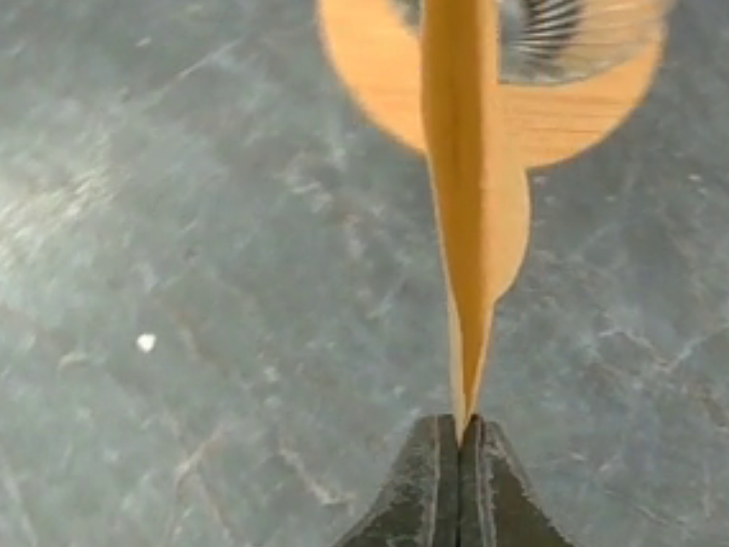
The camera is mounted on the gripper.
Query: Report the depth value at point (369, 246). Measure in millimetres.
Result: ~508 millimetres
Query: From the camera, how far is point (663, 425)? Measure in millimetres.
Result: ~505 millimetres
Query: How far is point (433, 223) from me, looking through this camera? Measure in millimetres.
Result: ~513 millimetres
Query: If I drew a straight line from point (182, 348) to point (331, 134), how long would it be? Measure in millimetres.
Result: ~119 millimetres
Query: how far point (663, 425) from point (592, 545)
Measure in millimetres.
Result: ~66 millimetres
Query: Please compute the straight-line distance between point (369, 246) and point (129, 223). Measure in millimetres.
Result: ~107 millimetres
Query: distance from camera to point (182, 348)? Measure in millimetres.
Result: ~495 millimetres
